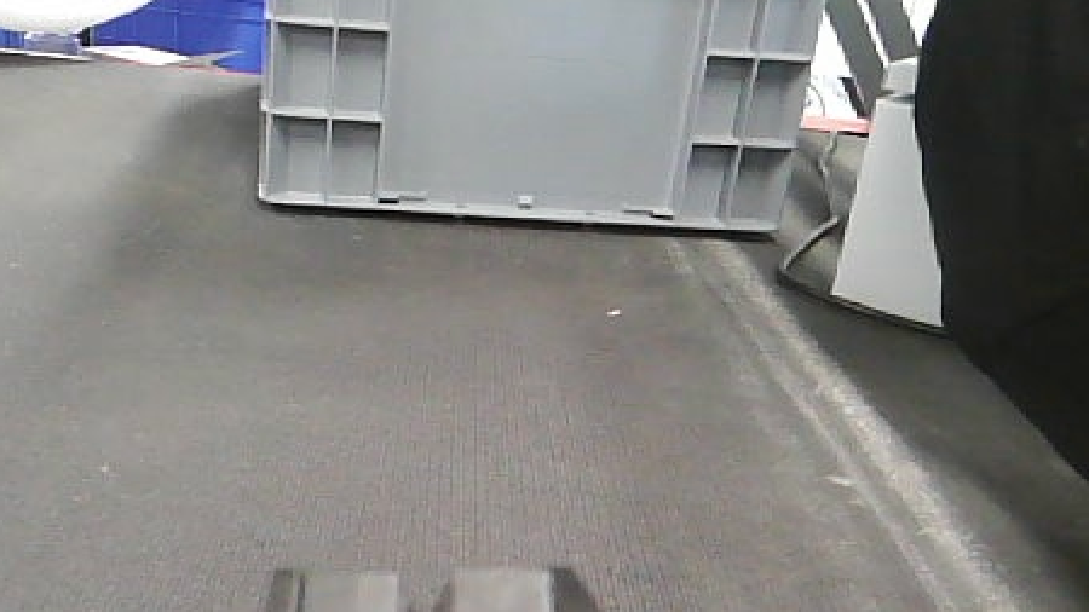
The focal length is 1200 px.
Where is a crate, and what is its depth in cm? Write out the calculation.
Location: (490, 56)
Edges: (272, 39), (806, 71)
Size in pixels = sqrt((806 - 272)**2 + (71 - 39)**2) = 535 px
Physical size ~ 40.0 cm
Distance from the camera = focal length * physical size / size in pixels = 1200 * 40.0 / 535 = 89.7 cm
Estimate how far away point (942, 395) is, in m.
0.670
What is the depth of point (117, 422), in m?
0.549
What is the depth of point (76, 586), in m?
0.419
